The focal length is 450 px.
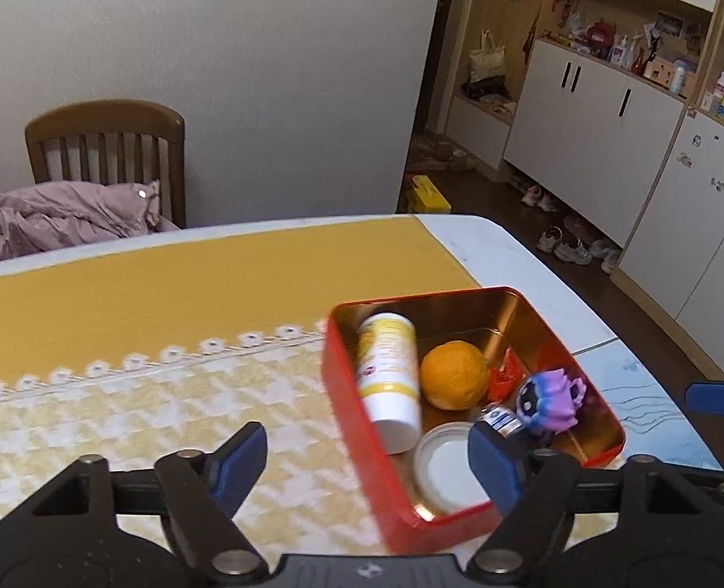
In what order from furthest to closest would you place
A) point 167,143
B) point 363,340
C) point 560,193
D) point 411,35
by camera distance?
point 560,193 > point 411,35 > point 167,143 > point 363,340

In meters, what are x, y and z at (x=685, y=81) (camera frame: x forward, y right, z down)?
(1.463, 1.445, -0.992)

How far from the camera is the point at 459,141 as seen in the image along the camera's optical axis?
9.640 feet

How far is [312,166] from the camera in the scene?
1.26 m

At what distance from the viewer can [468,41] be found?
2635mm

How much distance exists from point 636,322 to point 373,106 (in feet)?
4.92

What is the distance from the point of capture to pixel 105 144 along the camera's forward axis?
35.67 inches

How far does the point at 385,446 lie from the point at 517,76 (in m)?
2.98

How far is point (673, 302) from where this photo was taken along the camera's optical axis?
168.3 centimetres

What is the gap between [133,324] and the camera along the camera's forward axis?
1.236 ft

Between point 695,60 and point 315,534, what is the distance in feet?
7.92

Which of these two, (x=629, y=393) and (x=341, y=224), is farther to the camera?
(x=341, y=224)

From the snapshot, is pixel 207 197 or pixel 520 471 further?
pixel 207 197

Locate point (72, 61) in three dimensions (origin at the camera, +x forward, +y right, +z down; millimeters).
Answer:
(783, -675, -556)

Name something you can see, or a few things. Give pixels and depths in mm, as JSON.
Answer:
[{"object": "yellow-and-white patterned tablecloth", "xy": [73, 403], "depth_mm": 302}]

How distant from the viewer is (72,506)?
2.96 inches

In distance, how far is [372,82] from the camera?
1.17 m

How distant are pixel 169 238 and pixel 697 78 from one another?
6.818 ft
